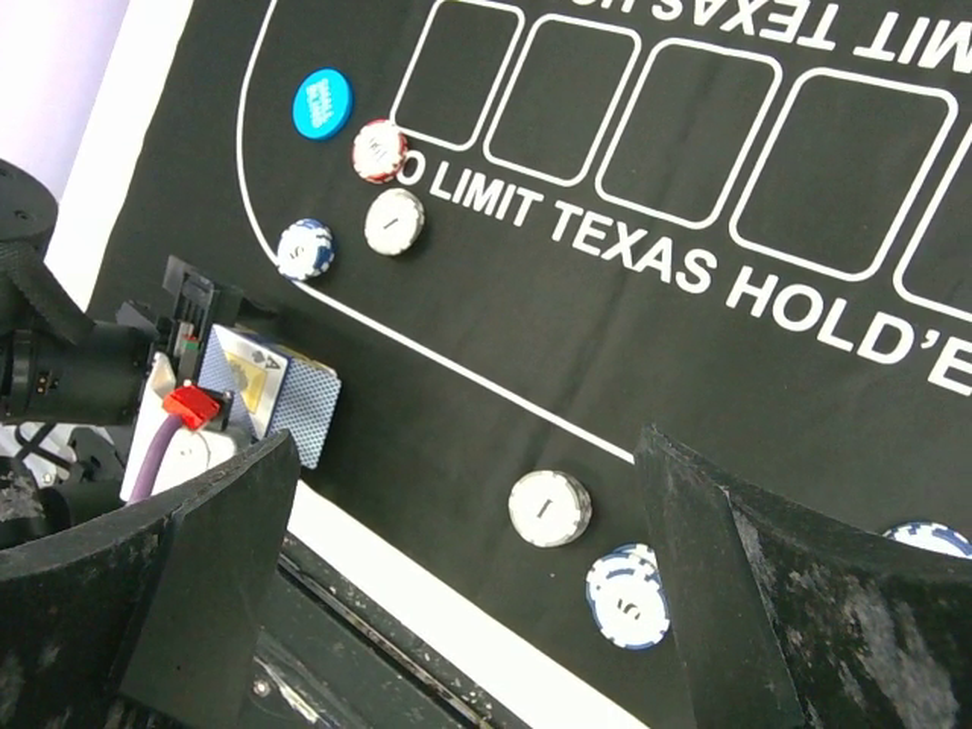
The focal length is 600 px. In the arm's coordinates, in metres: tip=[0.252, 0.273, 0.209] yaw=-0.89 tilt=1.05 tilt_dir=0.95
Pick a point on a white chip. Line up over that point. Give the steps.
White chip: at (549, 500)
Going straight down, the gripper lands at: (632, 441)
Gap right in the image ≈ -0.040 m
Gap up in the image ≈ -0.031 m
Image right, in the arm's axes = (cos(yaw), sin(yaw)) = (cos(-0.89), sin(-0.89)) = (0.629, -0.777)
Image up, in the arm's axes = (-sin(yaw), cos(yaw)) = (0.777, 0.629)
Move = gap right * image right + gap up * image up = -0.040 * (0.629, -0.777) + (-0.031) * (0.777, 0.629) = (-0.049, 0.012) m
Goal = tip + move = (0.252, 0.273) + (-0.049, 0.012) = (0.203, 0.285) m
Distance to move = sqrt((-0.049)^2 + 0.012^2) = 0.050 m
Lined up to begin with (within 0.02 m)? 0.050 >= 0.02, so no
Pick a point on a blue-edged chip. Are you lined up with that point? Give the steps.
Blue-edged chip: at (927, 535)
Going straight down, the gripper lands at: (632, 441)
Gap right in the image ≈ 0.128 m
Gap up in the image ≈ -0.042 m
Image right, in the arm's axes = (cos(yaw), sin(yaw)) = (cos(-0.89), sin(-0.89)) = (0.629, -0.777)
Image up, in the arm's axes = (-sin(yaw), cos(yaw)) = (0.777, 0.629)
Move = gap right * image right + gap up * image up = 0.128 * (0.629, -0.777) + (-0.042) * (0.777, 0.629) = (0.048, -0.126) m
Goal = tip + move = (0.252, 0.273) + (0.048, -0.126) = (0.300, 0.147) m
Distance to move = sqrt(0.048^2 + (-0.126)^2) = 0.135 m
Lined up (within 0.02 m)? 0.135 >= 0.02, so no
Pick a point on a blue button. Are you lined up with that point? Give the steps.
Blue button: at (325, 99)
Going straight down, the gripper lands at: (632, 441)
Gap right in the image ≈ -0.206 m
Gap up in the image ≈ 0.245 m
Image right, in the arm's axes = (cos(yaw), sin(yaw)) = (cos(-0.89), sin(-0.89)) = (0.629, -0.777)
Image up, in the arm's axes = (-sin(yaw), cos(yaw)) = (0.777, 0.629)
Move = gap right * image right + gap up * image up = -0.206 * (0.629, -0.777) + 0.245 * (0.777, 0.629) = (0.061, 0.314) m
Goal = tip + move = (0.252, 0.273) + (0.061, 0.314) = (0.313, 0.587) m
Distance to move = sqrt(0.061^2 + 0.314^2) = 0.320 m
Lined up (within 0.02 m)? 0.320 >= 0.02, so no
